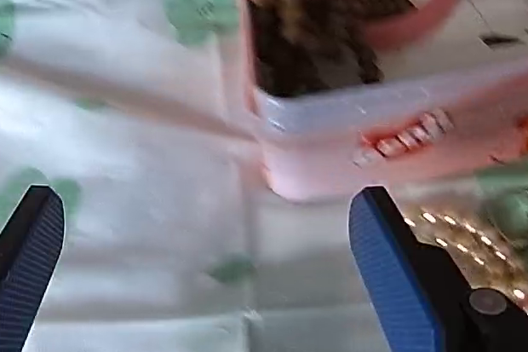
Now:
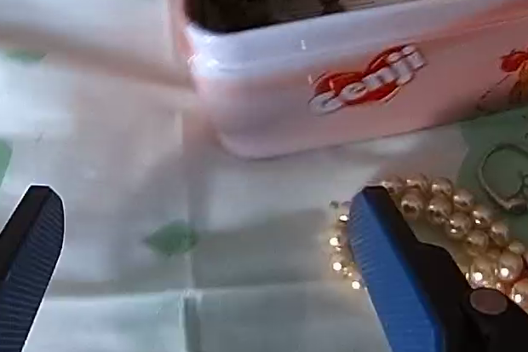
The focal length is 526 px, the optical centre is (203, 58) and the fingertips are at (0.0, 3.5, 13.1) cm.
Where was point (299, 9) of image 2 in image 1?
[342, 71]
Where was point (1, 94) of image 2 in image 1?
[66, 137]
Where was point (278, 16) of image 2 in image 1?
[324, 78]
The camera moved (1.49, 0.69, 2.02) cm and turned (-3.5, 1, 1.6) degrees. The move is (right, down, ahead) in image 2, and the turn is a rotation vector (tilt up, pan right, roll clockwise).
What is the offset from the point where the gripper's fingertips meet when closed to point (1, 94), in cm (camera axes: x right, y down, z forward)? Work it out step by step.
Same point in image 1: (66, 137)
Lens distortion: too large to triangulate
Depth by eye ≈ 16.4 cm
Right of the camera ≈ -6.7 cm
Down from the camera ≈ 1.2 cm
Offset = (right, down, depth) - fingertips = (-6.7, 1.2, 16.4) - (0.0, 3.5, 13.1) = (-6.7, -2.3, 3.3) cm
Would the fingertips close on that exact spot? no
